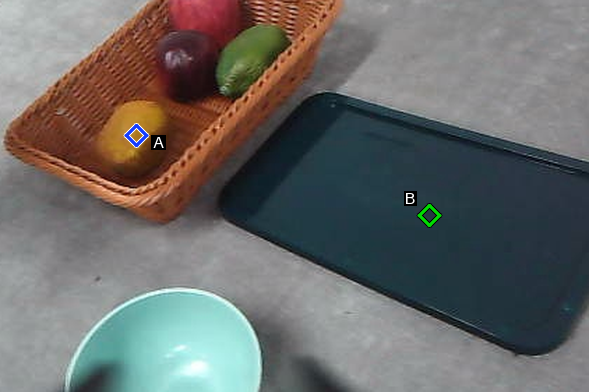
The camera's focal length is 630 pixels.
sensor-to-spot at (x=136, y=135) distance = 0.52 m.
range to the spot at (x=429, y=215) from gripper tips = 0.37 m.
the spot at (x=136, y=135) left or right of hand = Left.
